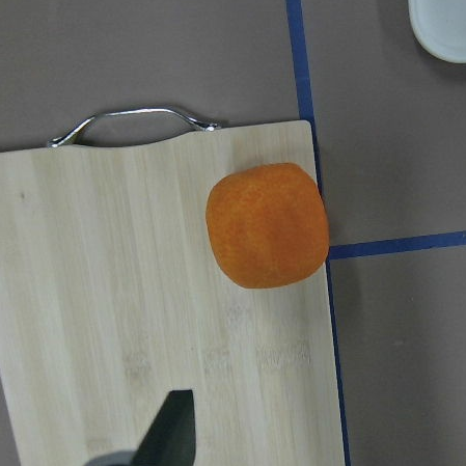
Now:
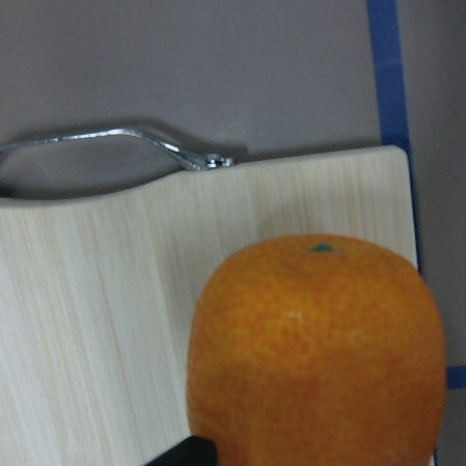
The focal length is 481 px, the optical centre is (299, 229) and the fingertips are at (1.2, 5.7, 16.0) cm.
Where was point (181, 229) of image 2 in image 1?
[193, 162]
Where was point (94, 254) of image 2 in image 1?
[144, 175]
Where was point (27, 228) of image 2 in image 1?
[107, 161]
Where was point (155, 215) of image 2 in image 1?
[179, 154]
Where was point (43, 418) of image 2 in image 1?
[104, 275]
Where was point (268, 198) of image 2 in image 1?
[240, 146]
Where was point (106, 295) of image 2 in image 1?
[149, 198]
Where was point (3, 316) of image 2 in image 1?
[87, 212]
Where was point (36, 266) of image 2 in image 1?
[110, 182]
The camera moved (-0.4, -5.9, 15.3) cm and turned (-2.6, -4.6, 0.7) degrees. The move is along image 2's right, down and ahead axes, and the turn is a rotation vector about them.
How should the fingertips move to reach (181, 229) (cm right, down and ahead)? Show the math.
In image 1: (193, 162)
Lens distortion: small
Corrected for the turn = (193, 162) rotated by (2.6, 4.6, -0.7) degrees = (231, 142)
Parallax in y = 142 - 229 = -87 px
Pixels from centre = 142 - 229 = -87 px
Depth = (focal length * move down - pixels from centre * move ahead) / parallax = (481 * (-5.9) - (-87) * 15.3) / (-87) = (-2837.9 - (-1331.1)) / (-87) = -1506.8 / (-87) = 17.3 cm
Right of the camera = (x - centre x) * depth / focal length = (181 - 299) * 17.3 / 481 = -4.2 cm
Down from the camera = (y - centre y) * depth / focal length = (229 - 229) * 17.3 / 481 = 0.0 cm
From the fingertips = (right, down, depth) - fingertips = (-4.2, 0.0, 17.3) - (1.2, 5.7, 16.0) = (-5.4, -5.7, 1.3) cm
Between the fingers? no
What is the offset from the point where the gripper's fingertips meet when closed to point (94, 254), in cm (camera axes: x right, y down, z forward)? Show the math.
In image 1: (144, 175)
Lens distortion: small
Corrected for the turn = (144, 175) rotated by (2.6, 4.6, -0.7) degrees = (184, 156)
Parallax in y = 156 - 254 = -98 px
Pixels from centre = 156 - 229 = -73 px
Depth = (focal length * move down - pixels from centre * move ahead) / parallax = (481 * (-5.9) - (-73) * 15.3) / (-98) = (-2837.9 - (-1116.9)) / (-98) = -1721 / (-98) = 17.6 cm
Right of the camera = (x - centre x) * depth / focal length = (94 - 299) * 17.6 / 481 = -7.5 cm
Down from the camera = (y - centre y) * depth / focal length = (254 - 229) * 17.6 / 481 = 0.9 cm
From the fingertips = (right, down, depth) - fingertips = (-7.5, 0.9, 17.6) - (1.2, 5.7, 16.0) = (-8.7, -4.8, 1.6) cm
Between the fingers? no
